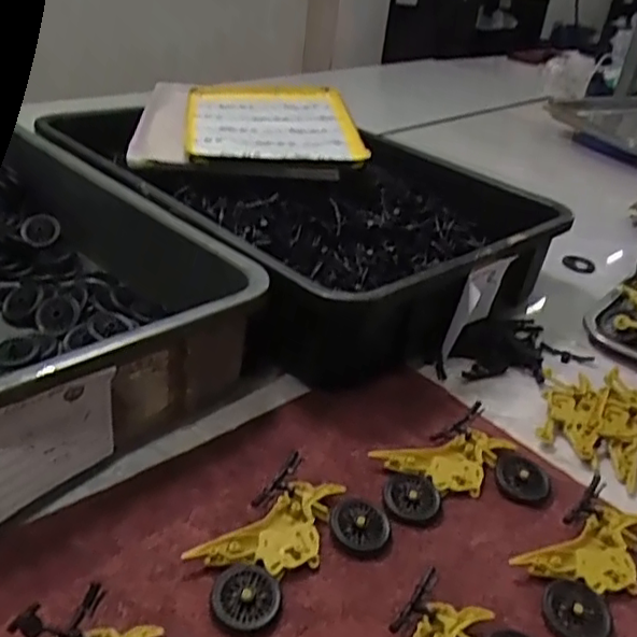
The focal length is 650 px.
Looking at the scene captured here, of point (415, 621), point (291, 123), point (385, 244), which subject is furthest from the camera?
point (291, 123)

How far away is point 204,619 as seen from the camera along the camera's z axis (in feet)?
1.128

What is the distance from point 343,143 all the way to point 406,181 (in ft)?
0.332

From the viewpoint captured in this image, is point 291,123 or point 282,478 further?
point 291,123

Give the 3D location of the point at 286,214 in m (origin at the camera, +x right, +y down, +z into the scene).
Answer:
(-0.035, -0.115, 0.722)

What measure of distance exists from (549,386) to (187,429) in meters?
0.310

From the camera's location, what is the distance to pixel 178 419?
1.547ft

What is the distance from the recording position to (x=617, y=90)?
1.395 m

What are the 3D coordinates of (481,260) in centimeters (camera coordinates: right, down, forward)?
(14.1, -5.0, 56.5)

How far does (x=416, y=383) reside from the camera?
0.554m

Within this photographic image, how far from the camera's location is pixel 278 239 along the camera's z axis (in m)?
0.687

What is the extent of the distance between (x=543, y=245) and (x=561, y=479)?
25.8 cm

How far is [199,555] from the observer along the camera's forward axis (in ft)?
1.208

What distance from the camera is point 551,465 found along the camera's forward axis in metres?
0.486

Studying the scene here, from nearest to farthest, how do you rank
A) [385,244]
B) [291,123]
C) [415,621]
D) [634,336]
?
[415,621] < [634,336] < [385,244] < [291,123]

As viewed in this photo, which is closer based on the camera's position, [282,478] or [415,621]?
[415,621]

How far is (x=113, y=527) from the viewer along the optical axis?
1.275 feet

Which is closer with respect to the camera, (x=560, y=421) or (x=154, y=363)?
(x=154, y=363)

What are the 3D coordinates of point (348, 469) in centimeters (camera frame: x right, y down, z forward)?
(2.0, 10.5, 45.2)

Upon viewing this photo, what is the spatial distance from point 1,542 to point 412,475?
25.7 centimetres

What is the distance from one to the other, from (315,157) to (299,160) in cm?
3.5

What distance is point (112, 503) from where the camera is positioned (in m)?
0.407

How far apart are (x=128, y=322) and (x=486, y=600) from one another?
346mm
